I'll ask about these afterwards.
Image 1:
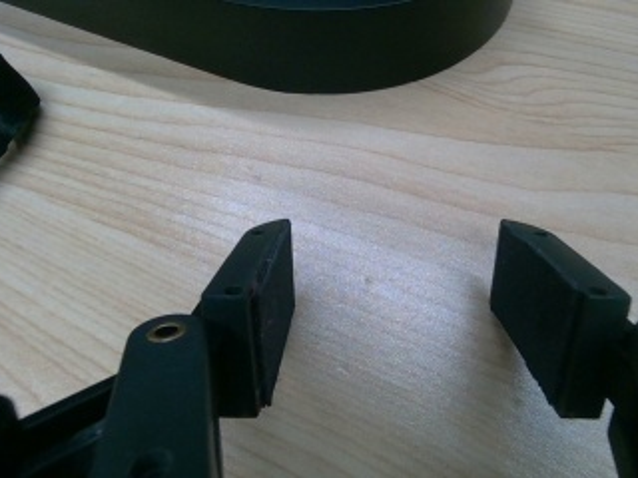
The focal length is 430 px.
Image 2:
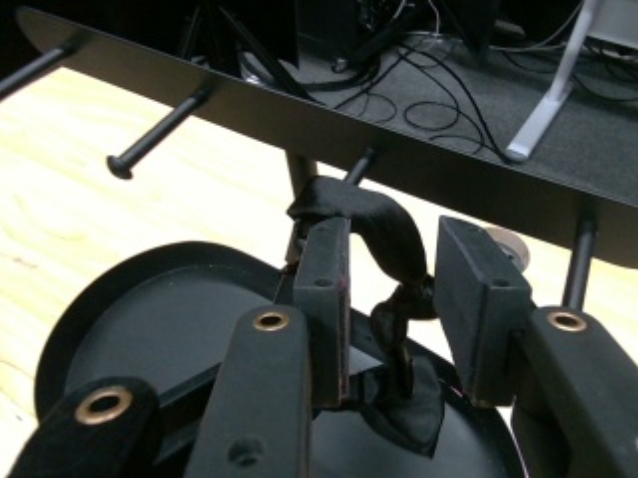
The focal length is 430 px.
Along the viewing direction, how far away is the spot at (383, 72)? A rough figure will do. 162 centimetres
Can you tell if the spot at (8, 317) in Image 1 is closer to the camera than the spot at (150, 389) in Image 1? nope
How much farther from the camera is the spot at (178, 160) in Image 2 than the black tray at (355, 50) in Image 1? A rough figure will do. 29 centimetres
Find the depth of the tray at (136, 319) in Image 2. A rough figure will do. 32 centimetres
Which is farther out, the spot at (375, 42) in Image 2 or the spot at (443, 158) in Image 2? the spot at (375, 42) in Image 2
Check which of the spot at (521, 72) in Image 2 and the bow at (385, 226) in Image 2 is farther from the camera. the spot at (521, 72) in Image 2
